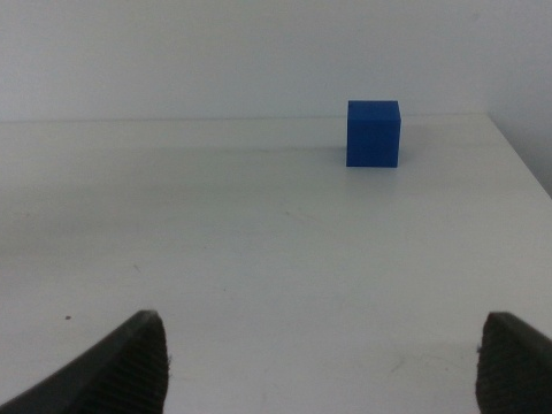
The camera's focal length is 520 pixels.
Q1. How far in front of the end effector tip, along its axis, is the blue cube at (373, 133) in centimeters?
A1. approx. 39.1cm

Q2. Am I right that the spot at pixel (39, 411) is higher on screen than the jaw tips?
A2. no

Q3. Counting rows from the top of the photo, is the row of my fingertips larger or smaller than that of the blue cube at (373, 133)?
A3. larger

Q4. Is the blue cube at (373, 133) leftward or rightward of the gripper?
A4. right

